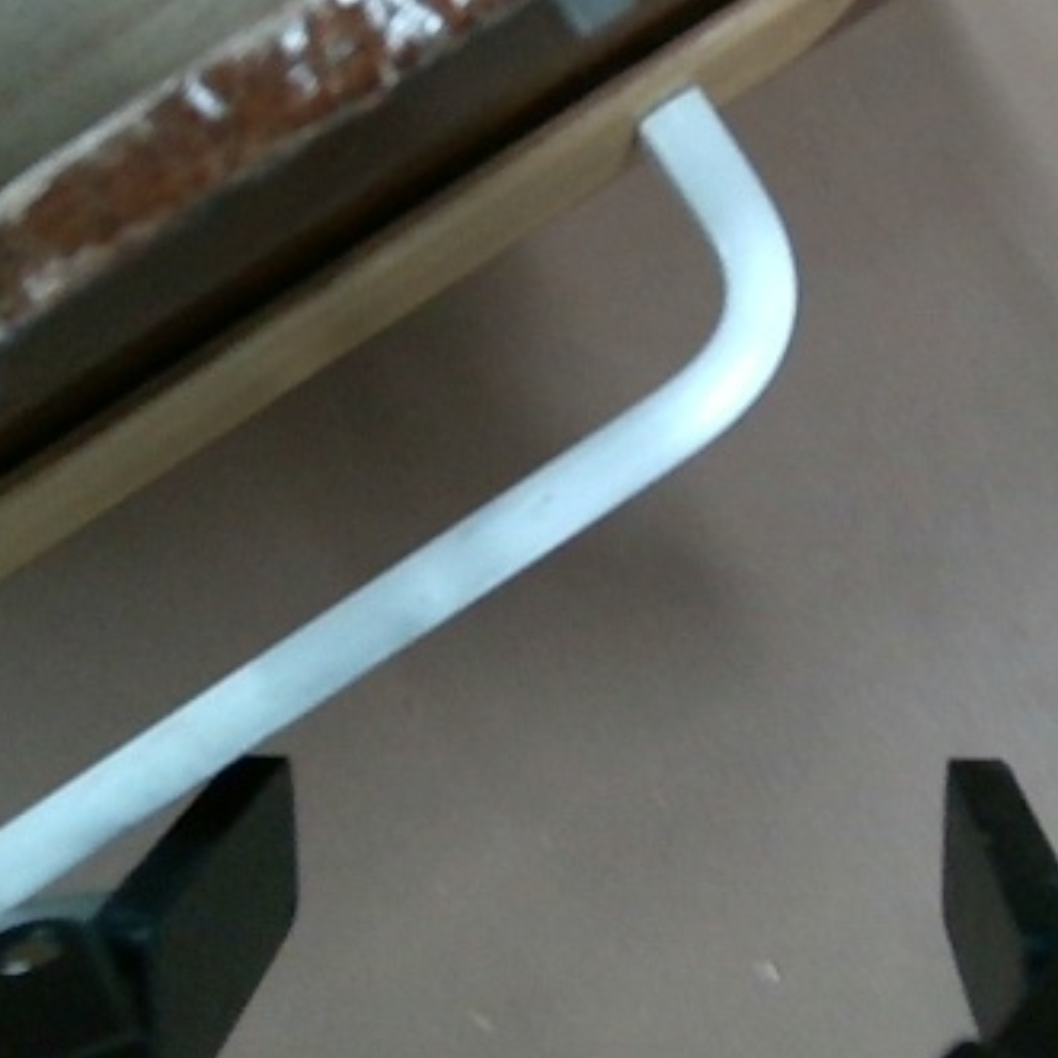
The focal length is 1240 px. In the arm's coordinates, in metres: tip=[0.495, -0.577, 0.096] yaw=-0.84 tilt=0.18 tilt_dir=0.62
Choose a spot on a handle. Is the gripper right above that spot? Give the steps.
Handle: pixel (618, 465)
Going straight down, the gripper lands at: (639, 701)
Error right in the image ≈ 0.003 m
Error up in the image ≈ 0.048 m
Image right, in the arm's axes = (cos(yaw), sin(yaw)) = (cos(-0.84), sin(-0.84)) = (0.667, -0.745)
Image up, in the arm's axes = (-sin(yaw), cos(yaw)) = (0.745, 0.667)
Move = error right × image right + error up × image up = 0.003 × (0.667, -0.745) + 0.048 × (0.745, 0.667) = (0.038, 0.030) m
Goal = tip + move = (0.495, -0.577) + (0.038, 0.030) = (0.533, -0.547) m
Length of the move = √(0.038² + 0.030²) = 0.048 m
Lined up (within 0.02 m)? 0.048 ≥ 0.02, so no
